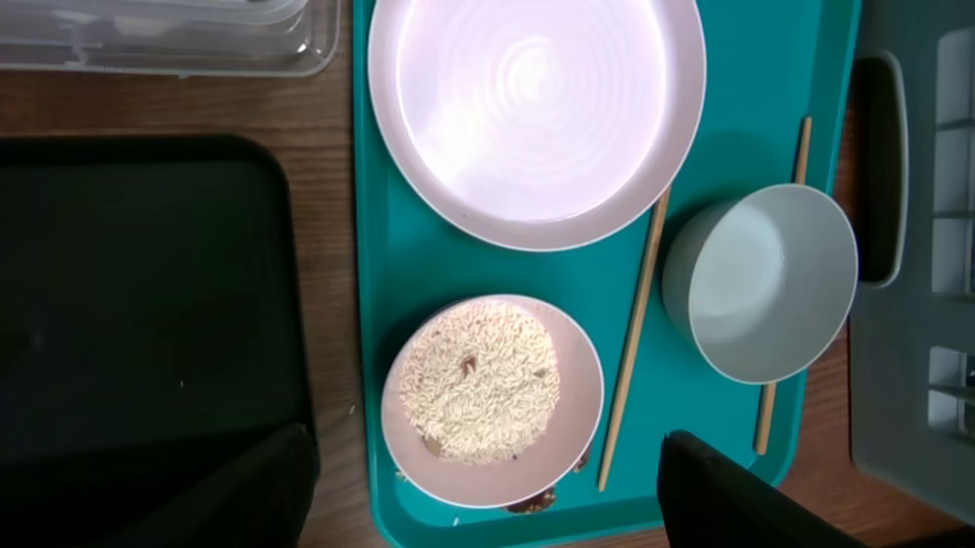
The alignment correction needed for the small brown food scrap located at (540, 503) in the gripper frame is 3 centimetres to the right and 18 centimetres down.
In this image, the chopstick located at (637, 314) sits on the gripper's right.
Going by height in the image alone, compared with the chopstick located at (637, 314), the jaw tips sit lower.
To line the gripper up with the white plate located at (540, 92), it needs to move 3 centimetres to the right.
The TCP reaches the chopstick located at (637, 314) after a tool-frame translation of 9 centimetres to the right, 9 centimetres down and 20 centimetres forward.
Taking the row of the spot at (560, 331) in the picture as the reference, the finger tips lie below it.
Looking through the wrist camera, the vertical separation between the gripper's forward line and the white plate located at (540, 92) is 4 centimetres up.
